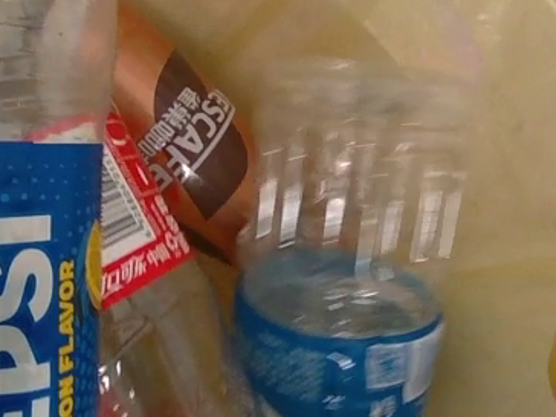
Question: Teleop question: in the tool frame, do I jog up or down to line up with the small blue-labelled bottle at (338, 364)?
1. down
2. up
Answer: 1

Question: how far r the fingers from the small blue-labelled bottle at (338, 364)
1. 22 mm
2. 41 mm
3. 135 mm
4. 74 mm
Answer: 4

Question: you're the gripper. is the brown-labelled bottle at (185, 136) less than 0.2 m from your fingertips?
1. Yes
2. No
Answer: 1

